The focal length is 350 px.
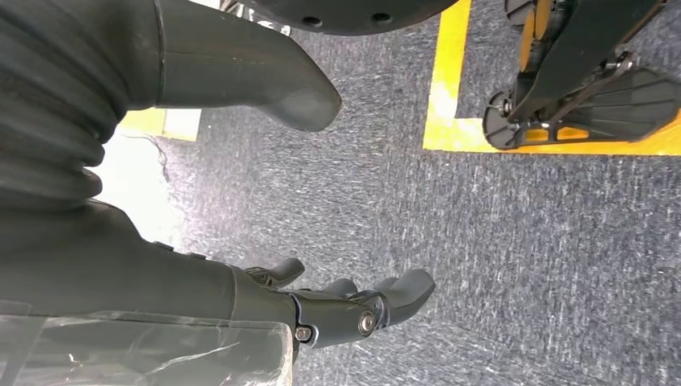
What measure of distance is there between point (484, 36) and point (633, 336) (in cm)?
42.4

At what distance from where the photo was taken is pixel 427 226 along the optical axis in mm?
549

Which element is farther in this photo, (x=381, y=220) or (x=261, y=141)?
(x=261, y=141)

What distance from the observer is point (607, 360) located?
14.52 inches

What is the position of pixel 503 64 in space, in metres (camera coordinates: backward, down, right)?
(-0.487, -0.188, 0.232)

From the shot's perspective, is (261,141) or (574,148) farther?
(261,141)

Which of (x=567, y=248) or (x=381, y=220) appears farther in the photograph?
(x=381, y=220)

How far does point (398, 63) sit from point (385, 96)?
0.061 m

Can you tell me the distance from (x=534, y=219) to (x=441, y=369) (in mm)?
250

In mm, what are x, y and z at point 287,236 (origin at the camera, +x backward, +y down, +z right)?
(-805, 89, -120)

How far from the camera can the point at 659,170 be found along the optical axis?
0.356 meters

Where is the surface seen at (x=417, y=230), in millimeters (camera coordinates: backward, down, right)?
(-561, 53, 127)

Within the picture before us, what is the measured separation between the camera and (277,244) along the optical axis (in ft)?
2.734

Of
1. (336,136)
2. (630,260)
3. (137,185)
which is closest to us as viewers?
(630,260)

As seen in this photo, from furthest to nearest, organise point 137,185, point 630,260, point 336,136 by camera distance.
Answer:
point 137,185, point 336,136, point 630,260

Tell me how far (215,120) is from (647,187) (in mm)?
1117

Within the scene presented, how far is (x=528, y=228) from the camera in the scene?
44.1 centimetres

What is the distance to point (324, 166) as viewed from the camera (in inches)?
29.02

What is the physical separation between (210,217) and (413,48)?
819mm

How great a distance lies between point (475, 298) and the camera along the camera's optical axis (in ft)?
1.571

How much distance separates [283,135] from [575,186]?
2.078ft

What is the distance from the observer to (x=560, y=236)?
41.3 centimetres

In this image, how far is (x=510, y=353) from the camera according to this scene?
0.436 m
